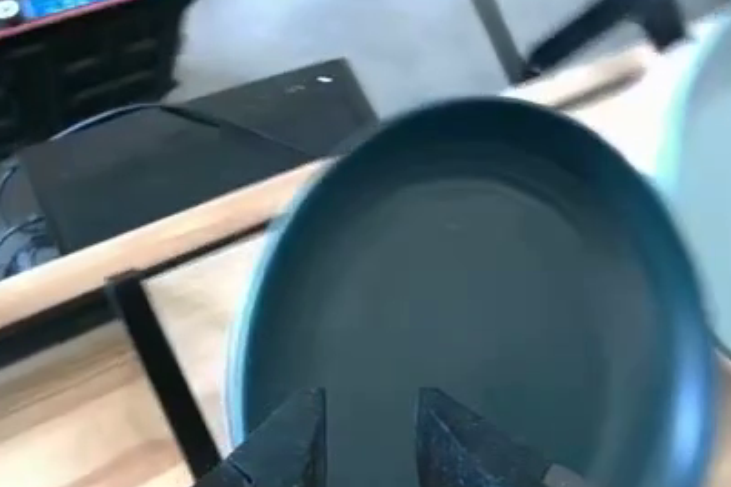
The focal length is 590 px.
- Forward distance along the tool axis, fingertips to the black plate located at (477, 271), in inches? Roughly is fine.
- About 5 inches
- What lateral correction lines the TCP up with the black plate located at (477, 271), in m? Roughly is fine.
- Right by 0.05 metres
